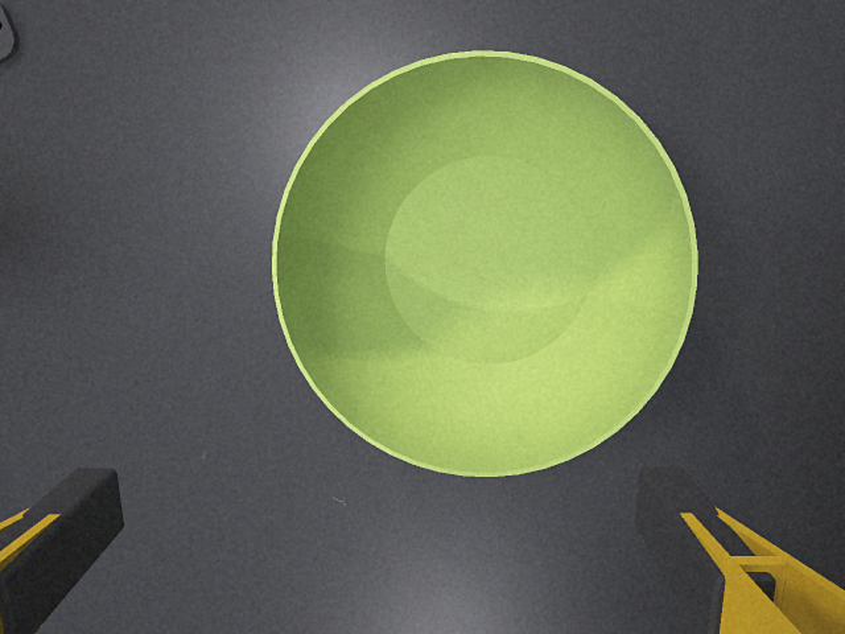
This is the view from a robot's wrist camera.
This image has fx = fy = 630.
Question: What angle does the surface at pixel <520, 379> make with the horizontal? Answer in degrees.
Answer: Approx. 42 degrees

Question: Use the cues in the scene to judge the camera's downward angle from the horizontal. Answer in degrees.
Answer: Approx. 76 degrees

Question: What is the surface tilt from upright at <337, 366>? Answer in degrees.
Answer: Approx. 16 degrees

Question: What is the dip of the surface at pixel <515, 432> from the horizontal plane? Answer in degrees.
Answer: Approx. 67 degrees

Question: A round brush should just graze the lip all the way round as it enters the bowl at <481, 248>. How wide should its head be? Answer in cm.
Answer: Approx. 14.6 cm

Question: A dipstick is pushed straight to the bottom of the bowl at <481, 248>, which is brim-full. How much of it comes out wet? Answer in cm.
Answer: Approx. 5.6 cm

